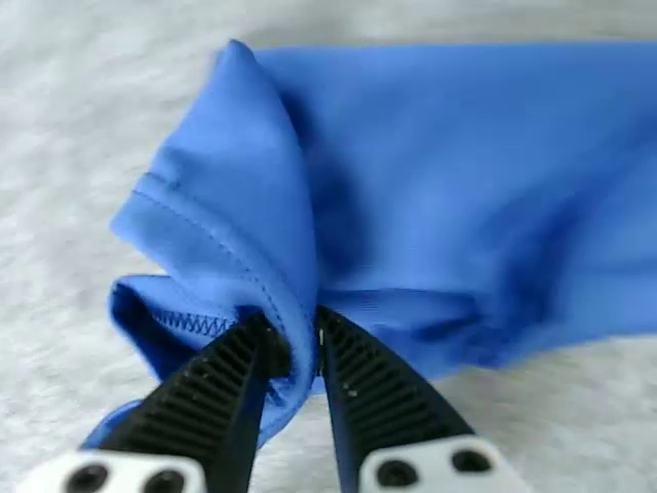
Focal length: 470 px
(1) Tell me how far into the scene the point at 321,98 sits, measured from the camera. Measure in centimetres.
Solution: 16.2
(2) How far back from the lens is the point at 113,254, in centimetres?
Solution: 20.2
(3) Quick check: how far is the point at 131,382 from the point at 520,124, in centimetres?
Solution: 20.7
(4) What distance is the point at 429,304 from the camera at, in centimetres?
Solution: 18.5
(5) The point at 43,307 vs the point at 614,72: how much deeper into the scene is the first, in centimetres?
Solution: 5.5
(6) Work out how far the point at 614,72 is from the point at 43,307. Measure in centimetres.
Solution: 24.6
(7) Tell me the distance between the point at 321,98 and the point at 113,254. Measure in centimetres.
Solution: 11.3
